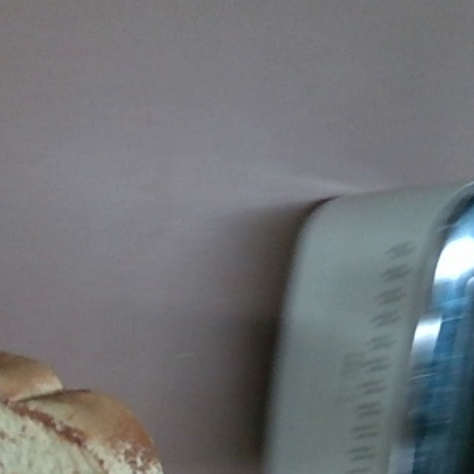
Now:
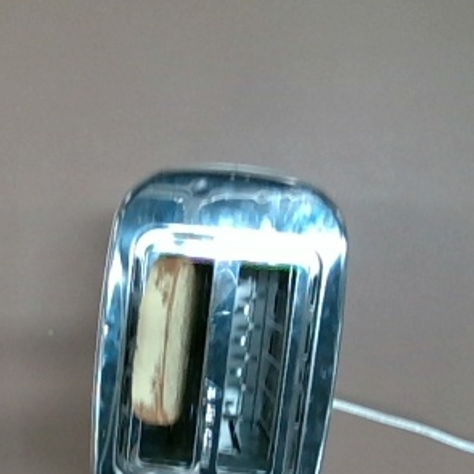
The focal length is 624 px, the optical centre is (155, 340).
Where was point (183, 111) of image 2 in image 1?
[348, 99]
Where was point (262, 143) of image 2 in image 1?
[423, 143]
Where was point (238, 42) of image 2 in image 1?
[408, 26]
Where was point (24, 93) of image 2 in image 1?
[169, 56]
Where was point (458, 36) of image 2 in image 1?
out of view
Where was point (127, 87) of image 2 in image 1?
[290, 63]
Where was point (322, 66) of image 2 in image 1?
out of view
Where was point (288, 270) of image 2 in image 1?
out of view
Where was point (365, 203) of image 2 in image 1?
out of view
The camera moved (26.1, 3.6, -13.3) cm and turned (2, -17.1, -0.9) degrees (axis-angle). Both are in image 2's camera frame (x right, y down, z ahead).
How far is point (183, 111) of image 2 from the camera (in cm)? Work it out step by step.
Same point in image 1: (348, 99)
Lens distortion: small
Without the rotation = (348, 99) rotated by (-2, 17.1, 0.9) degrees = (580, 94)
Disparity in x = 580 - 183 = 397 px
Pixels from centre = 580 - 155 = 425 px
Depth = (focal length * move right - pixels from centre * move ahead) / disparity = (624 * 26.1 - 425 * (-13.3)) / 397 = (16286.4 - (-5652.5)) / 397 = 21938.9 / 397 = 55.3 cm
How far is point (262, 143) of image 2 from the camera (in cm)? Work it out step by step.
Same point in image 1: (423, 143)
Lens distortion: small
Without the rotation = (423, 143) rotated by (-2, 17.1, 0.9) degrees = (684, 136)
Disparity in x = 684 - 262 = 422 px
Pixels from centre = 684 - 155 = 529 px
Depth = (focal length * move right - pixels from centre * move ahead) / disparity = (624 * 26.1 - 529 * (-13.3)) / 422 = (16286.4 - (-7035.7)) / 422 = 23322.1 / 422 = 55.3 cm
